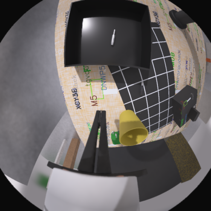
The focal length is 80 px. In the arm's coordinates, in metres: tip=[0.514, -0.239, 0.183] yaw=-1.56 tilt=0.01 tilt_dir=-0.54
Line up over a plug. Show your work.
Plug: pixel (141, 89)
Where the gripper would land: (103, 91)
Offset right in the picture ≈ 0.108 m
Offset up in the picture ≈ 0.019 m
Picture right, in the arm's axes = (cos(yaw), sin(yaw)) = (cos(-1.56), sin(-1.56)) = (0.011, -1.000)
Picture up, in the arm's axes = (-sin(yaw), cos(yaw)) = (1.000, 0.011)
Move = offset right * picture right + offset up * picture up = 0.108 * (0.011, -1.000) + 0.019 * (1.000, 0.011) = (0.020, -0.108) m
New position = tip + move = (0.514, -0.239) + (0.020, -0.108) = (0.534, -0.347) m
Distance to move = sqrt(0.020^2 + (-0.108)^2) = 0.110 m
Lined up already (within 0.02 m)? 0.110 >= 0.02, so no
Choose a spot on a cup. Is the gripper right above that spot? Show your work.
Cup: pixel (130, 124)
Where the gripper would land: (103, 91)
Offset right in the picture ≈ 0.067 m
Offset up in the picture ≈ -0.051 m
Picture right, in the arm's axes = (cos(yaw), sin(yaw)) = (cos(-1.56), sin(-1.56)) = (0.011, -1.000)
Picture up, in the arm's axes = (-sin(yaw), cos(yaw)) = (1.000, 0.011)
Move = offset right * picture right + offset up * picture up = 0.067 * (0.011, -1.000) + (-0.051) * (1.000, 0.011) = (-0.050, -0.068) m
New position = tip + move = (0.514, -0.239) + (-0.050, -0.068) = (0.464, -0.307) m
Distance to move = sqrt((-0.050)^2 + (-0.068)^2) = 0.084 m
Lined up (within 0.02 m)? 0.084 >= 0.02, so no
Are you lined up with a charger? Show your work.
Charger: pixel (115, 137)
Where the gripper would land: (103, 91)
Offset right in the picture ≈ 0.047 m
Offset up in the picture ≈ -0.164 m
Picture right, in the arm's axes = (cos(yaw), sin(yaw)) = (cos(-1.56), sin(-1.56)) = (0.011, -1.000)
Picture up, in the arm's axes = (-sin(yaw), cos(yaw)) = (1.000, 0.011)
Move = offset right * picture right + offset up * picture up = 0.047 * (0.011, -1.000) + (-0.164) * (1.000, 0.011) = (-0.163, -0.049) m
New position = tip + move = (0.514, -0.239) + (-0.163, -0.049) = (0.351, -0.288) m
Distance to move = sqrt((-0.163)^2 + (-0.049)^2) = 0.170 m
Lined up (within 0.02 m)? 0.170 >= 0.02, so no
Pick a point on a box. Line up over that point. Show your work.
Box: pixel (184, 104)
Where the gripper would land: (103, 91)
Offset right in the picture ≈ 0.270 m
Offset up in the picture ≈ 0.005 m (measured in the arm's xy plane; from this camera angle, the point appears below the landing spot)
Picture right, in the arm's axes = (cos(yaw), sin(yaw)) = (cos(-1.56), sin(-1.56)) = (0.011, -1.000)
Picture up, in the arm's axes = (-sin(yaw), cos(yaw)) = (1.000, 0.011)
Move = offset right * picture right + offset up * picture up = 0.270 * (0.011, -1.000) + 0.005 * (1.000, 0.011) = (0.008, -0.270) m
New position = tip + move = (0.514, -0.239) + (0.008, -0.270) = (0.522, -0.509) m
Distance to move = sqrt(0.008^2 + (-0.270)^2) = 0.270 m
Lined up already (within 0.02 m)? 0.270 >= 0.02, so no
